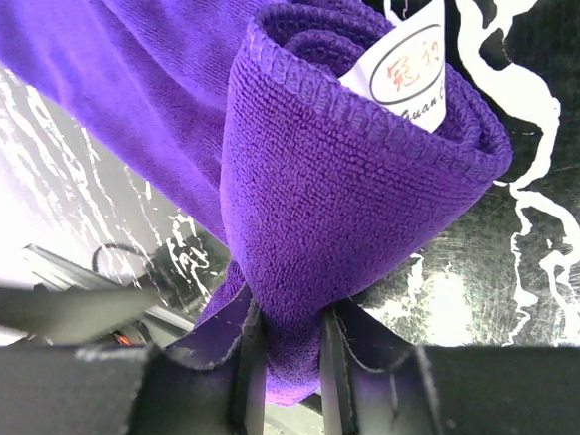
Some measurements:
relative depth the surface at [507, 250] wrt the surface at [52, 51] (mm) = -101
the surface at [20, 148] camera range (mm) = 392
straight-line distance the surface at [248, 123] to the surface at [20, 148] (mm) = 400
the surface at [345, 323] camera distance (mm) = 91
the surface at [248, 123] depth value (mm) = 90
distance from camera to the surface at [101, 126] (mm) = 233
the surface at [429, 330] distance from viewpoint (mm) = 169
